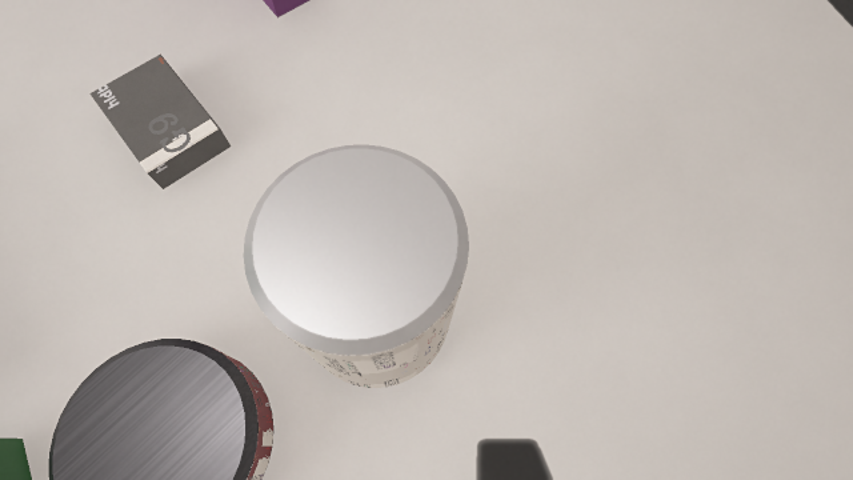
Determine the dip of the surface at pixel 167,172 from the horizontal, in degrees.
90 deg

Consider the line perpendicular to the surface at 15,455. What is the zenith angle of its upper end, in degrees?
90 deg

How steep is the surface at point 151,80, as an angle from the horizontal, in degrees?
0 deg

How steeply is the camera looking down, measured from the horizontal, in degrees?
69 deg

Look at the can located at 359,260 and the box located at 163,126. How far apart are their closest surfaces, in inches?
3.8 inches

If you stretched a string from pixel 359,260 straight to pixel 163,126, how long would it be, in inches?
7.3 inches

